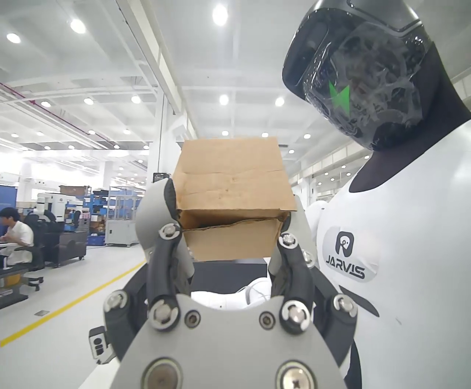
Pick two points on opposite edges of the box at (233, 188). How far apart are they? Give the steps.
Physical size ≈ 9.6 cm
Opposite edges: (229, 139), (240, 258)
Size in pixels = √((240 - 229)² + (258 - 139)²) = 120 px
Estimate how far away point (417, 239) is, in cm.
14.8
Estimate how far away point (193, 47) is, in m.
4.946
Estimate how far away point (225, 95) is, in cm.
654.5
